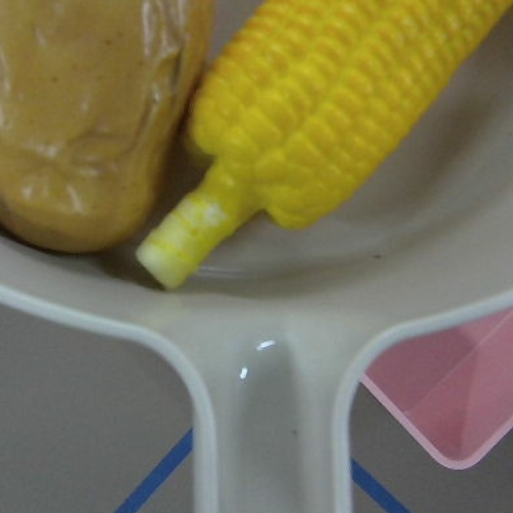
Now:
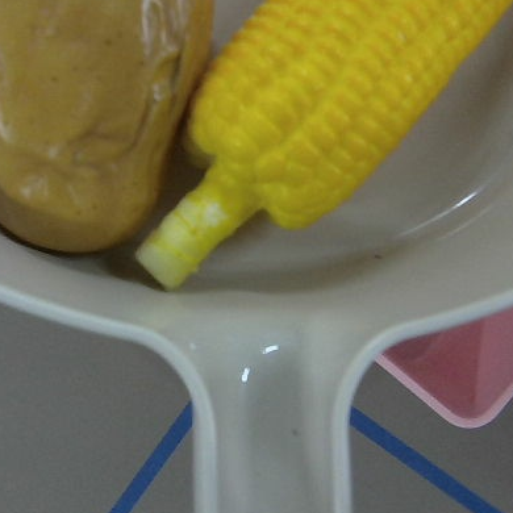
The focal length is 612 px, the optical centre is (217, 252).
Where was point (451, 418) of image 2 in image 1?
[439, 457]
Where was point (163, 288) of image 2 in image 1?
moved
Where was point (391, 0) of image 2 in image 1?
moved
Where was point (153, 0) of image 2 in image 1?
moved
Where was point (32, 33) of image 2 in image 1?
moved
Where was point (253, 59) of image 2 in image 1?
moved
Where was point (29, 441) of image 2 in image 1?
[36, 446]
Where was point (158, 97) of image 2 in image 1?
moved
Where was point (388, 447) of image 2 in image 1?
[372, 493]
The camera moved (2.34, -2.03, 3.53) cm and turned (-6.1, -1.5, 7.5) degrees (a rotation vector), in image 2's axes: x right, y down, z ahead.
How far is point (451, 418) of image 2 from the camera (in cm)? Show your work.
Same point in image 1: (439, 457)
Lens distortion: small
With the camera's turn undone = (439, 457) rotated by (6.1, 1.5, -7.5) degrees = (471, 358)
Parallax in y = 358 − 418 = -60 px
Pixels from centre = 358 − 252 = 106 px
Depth = (focal length × move down − pixels from centre × move ahead) / parallax = (612 × (-2.03) − 106 × 3.53) / (-60) = (-1242.36 − 374.18) / (-60) = -1616.54 / (-60) = 26.9 cm
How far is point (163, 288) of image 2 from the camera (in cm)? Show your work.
Same point in image 1: it moved, so can't triangulate
Depth ≈ 15.6 cm
